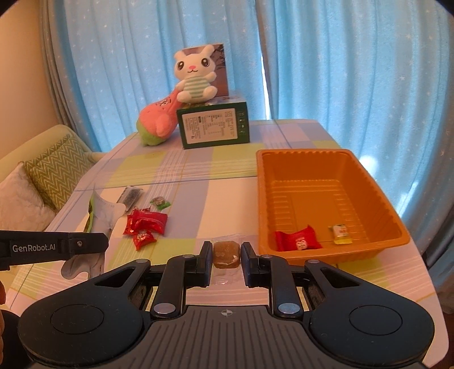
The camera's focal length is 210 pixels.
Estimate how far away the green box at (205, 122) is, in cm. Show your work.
Real size ≈ 20.0 cm
Edge pixels: (178, 125), (248, 118)
Size in pixels = √((248 - 178)² + (125 - 118)²) = 70 px
Depth = focal length × real size / size in pixels = 210 × 20.0 / 70 = 60.0 cm
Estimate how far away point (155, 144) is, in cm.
68.4
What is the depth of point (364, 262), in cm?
26.0
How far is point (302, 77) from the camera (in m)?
0.726
